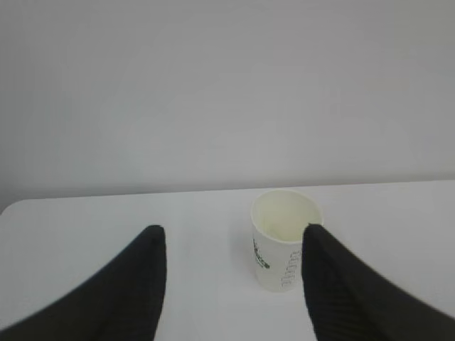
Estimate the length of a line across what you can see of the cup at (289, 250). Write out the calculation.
True size ≈ 12.6 cm
Edges: (284, 189), (292, 286)
Apparent size = √((292 − 284)² + (286 − 189)²) = 97 px
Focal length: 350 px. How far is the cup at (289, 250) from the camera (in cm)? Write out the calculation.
Depth = focal length × true size / apparent size = 350 × 12.6 / 97 = 45.5 cm
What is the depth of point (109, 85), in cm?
50.1
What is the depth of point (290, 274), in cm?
42.8
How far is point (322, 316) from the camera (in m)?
0.095
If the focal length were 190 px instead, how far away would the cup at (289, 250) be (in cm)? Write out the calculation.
Depth = focal length × true size / apparent size = 190 × 12.6 / 97 = 24.7 cm
